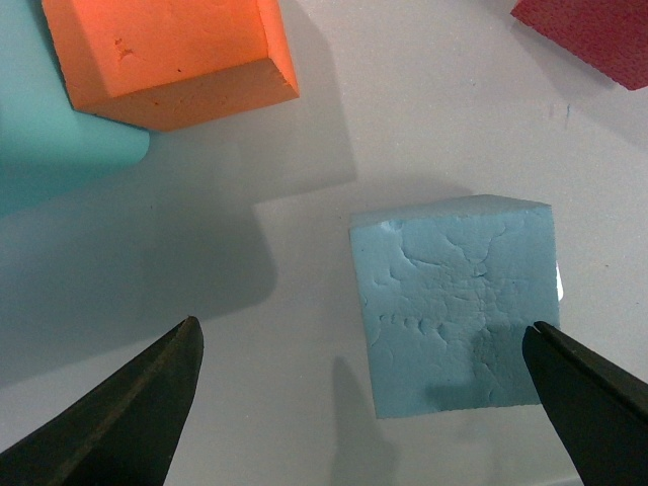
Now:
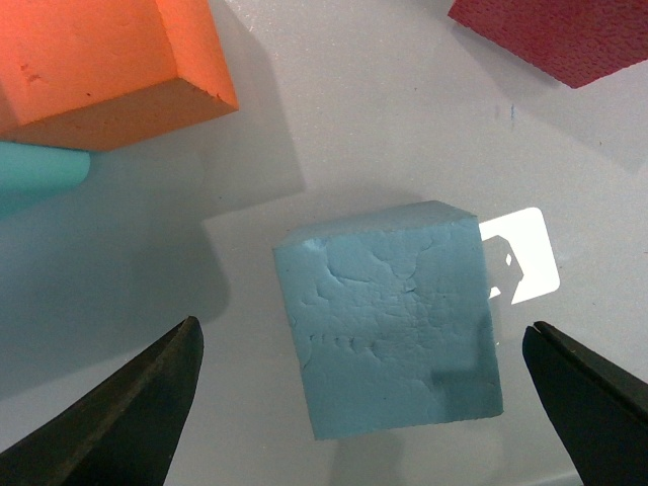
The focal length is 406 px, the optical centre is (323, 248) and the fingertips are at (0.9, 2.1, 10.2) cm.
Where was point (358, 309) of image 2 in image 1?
[429, 291]
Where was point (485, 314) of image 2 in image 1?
[552, 301]
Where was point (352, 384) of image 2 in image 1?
[418, 364]
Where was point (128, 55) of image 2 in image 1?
[220, 33]
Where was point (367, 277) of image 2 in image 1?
[439, 261]
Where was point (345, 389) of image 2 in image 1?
[410, 369]
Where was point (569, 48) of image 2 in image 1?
[636, 48]
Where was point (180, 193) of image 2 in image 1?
[233, 177]
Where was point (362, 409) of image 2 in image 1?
[426, 390]
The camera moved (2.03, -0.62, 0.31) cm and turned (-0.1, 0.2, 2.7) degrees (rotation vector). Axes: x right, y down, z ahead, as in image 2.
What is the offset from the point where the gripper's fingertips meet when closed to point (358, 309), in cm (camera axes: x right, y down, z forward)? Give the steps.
Same point in image 1: (429, 291)
Lens distortion: small
Without the rotation = (429, 291) rotated by (0.1, -0.2, -2.7) degrees = (429, 285)
Shift in x = 429 - 358 = 71 px
Pixels from centre = 429 - 323 = 106 px
Depth = (focal length * move right - pixels from centre * move ahead) / shift = (406 * 2.03 - 106 * 0.31) / 71 = (824.18 - 32.86) / 71 = 791.32 / 71 = 11.1 cm
Right of the camera = (x - centre x) * depth / focal length = (358 - 323) * 11.1 / 406 = 1.0 cm
Down from the camera = (y - centre y) * depth / focal length = (309 - 248) * 11.1 / 406 = 1.7 cm
Offset = (right, down, depth) - fingertips = (1.0, 1.7, 11.1) - (0.9, 2.1, 10.2) = (0.1, -0.4, 0.9) cm
Between the fingers? maybe
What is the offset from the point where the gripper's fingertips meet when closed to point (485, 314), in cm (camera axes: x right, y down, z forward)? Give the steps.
Same point in image 1: (552, 301)
Lens distortion: small
Without the rotation = (552, 301) rotated by (0.1, -0.2, -2.7) degrees = (552, 289)
Shift in x = 552 - 485 = 67 px
Pixels from centre = 552 - 323 = 229 px
Depth = (focal length * move right - pixels from centre * move ahead) / shift = (406 * 2.03 - 229 * 0.31) / 67 = (824.18 - 70.99) / 67 = 753.19 / 67 = 11.2 cm
Right of the camera = (x - centre x) * depth / focal length = (485 - 323) * 11.2 / 406 = 4.5 cm
Down from the camera = (y - centre y) * depth / focal length = (314 - 248) * 11.2 / 406 = 1.8 cm
Offset = (right, down, depth) - fingertips = (4.5, 1.8, 11.2) - (0.9, 2.1, 10.2) = (3.6, -0.3, 1.0) cm
Between the fingers? maybe
